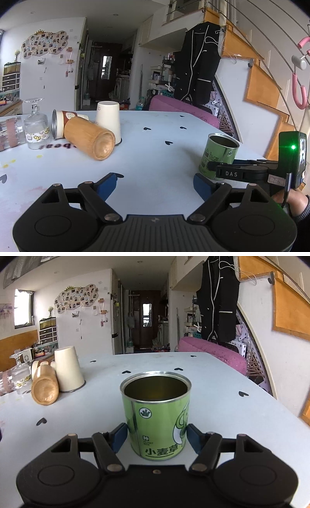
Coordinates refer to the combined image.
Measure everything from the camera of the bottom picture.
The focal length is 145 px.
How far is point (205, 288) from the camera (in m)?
0.772
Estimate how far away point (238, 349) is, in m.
0.632
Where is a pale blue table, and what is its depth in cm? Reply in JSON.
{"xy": [213, 395], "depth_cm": 29.1}
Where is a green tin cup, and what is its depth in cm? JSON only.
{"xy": [157, 419], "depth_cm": 11.6}
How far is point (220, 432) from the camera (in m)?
0.193
